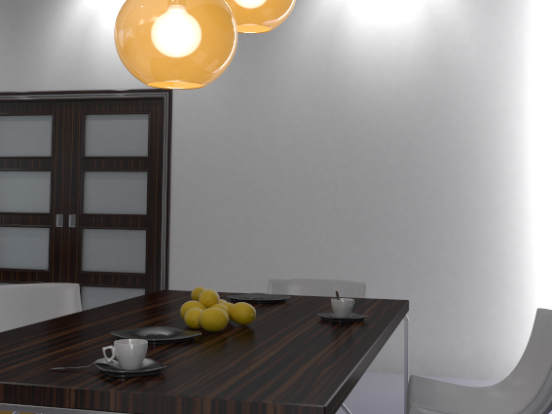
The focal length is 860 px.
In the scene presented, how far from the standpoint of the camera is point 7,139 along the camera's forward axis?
6946 millimetres

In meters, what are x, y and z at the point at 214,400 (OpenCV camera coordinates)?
(-0.13, 0.40, 1.82)

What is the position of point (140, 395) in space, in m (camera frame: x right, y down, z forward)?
(-0.29, 0.40, 1.86)

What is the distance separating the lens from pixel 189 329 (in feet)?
9.11

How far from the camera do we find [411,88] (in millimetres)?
6160

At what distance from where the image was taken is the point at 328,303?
3.58 metres

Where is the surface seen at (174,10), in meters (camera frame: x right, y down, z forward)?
(-0.27, -0.53, 2.31)

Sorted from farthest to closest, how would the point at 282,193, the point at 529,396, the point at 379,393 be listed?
the point at 282,193, the point at 379,393, the point at 529,396

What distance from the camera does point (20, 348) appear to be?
238 centimetres

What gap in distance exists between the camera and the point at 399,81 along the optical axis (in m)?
6.18

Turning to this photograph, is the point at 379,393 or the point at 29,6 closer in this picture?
the point at 379,393

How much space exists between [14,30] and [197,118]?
1.74m

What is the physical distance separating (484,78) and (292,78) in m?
1.37

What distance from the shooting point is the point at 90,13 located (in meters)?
6.74

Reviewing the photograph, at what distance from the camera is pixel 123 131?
22.0ft

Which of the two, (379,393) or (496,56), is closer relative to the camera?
(379,393)

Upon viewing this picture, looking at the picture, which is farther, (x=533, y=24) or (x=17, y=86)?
(x=17, y=86)

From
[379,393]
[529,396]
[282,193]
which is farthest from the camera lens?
[282,193]

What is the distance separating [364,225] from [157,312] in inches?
127

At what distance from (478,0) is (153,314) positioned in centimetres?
392

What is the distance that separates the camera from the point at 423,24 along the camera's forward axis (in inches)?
241

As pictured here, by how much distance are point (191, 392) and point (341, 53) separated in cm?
470

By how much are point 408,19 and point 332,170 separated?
1215 millimetres
